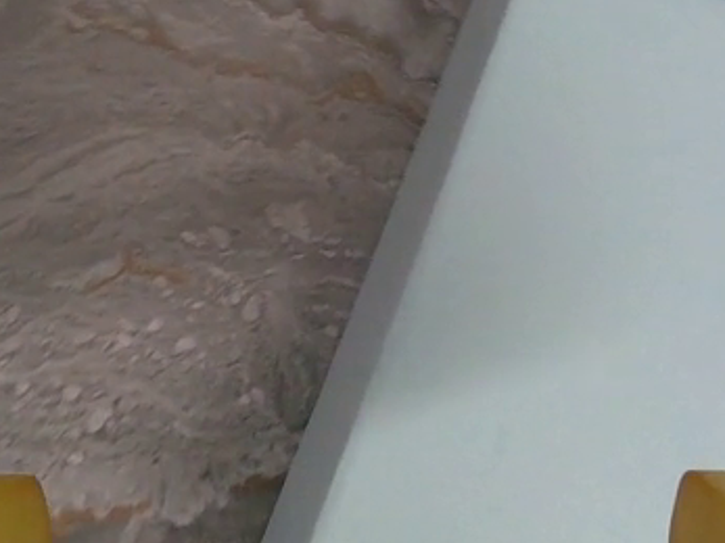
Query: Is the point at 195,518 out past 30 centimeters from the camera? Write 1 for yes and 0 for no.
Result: 0
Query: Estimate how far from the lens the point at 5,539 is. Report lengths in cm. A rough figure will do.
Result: 8 centimeters
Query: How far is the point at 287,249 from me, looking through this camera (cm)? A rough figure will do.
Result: 18 centimeters
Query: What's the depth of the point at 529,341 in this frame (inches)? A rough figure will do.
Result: 6 inches
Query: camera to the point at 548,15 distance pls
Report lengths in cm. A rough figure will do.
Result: 15 centimeters
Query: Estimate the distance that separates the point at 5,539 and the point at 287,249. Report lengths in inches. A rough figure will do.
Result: 4 inches
